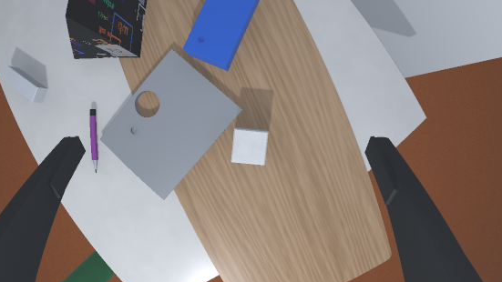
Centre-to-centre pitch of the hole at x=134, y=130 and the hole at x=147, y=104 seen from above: 4.0 cm
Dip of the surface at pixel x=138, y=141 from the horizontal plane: 0°
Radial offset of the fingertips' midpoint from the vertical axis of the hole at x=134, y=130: 13.6 cm
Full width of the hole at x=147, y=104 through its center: 3.6 cm
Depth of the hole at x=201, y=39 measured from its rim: 0.4 cm
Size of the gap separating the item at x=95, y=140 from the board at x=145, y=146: 0.8 cm
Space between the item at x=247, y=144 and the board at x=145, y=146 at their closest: 0.7 cm
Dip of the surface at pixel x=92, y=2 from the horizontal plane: 90°
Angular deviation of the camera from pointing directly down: 6°
